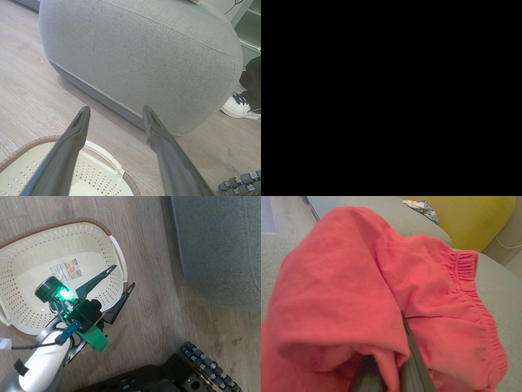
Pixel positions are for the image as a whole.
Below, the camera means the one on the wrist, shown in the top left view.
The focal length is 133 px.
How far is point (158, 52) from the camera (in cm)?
25.6
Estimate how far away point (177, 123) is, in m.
0.321
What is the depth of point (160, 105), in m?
0.309
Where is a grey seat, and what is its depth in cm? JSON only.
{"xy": [137, 54], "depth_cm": 27.7}
